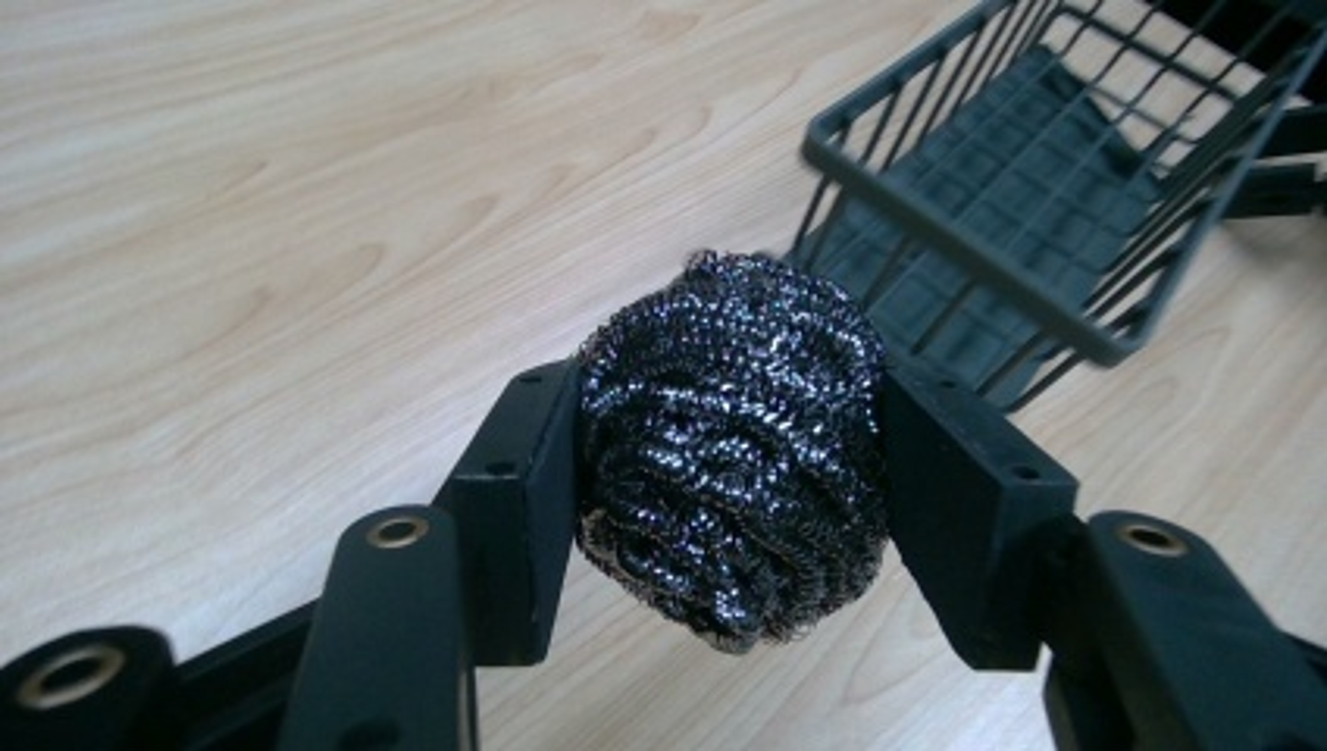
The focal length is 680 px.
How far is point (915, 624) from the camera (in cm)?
21.4
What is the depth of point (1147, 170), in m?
0.32
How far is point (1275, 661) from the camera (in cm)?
5.1
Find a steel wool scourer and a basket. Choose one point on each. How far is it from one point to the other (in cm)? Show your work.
Steel wool scourer: at (730, 445), depth ≈ 8.8 cm
Basket: at (1034, 186), depth ≈ 29.5 cm
Gap across the image ≈ 18.0 cm
Depth gap = 29.5 − 8.8 = 20.7 cm
Straight-line distance = √(gap across the image² + depth gap²) = √(18.0² + 20.7²) = 27.4 cm
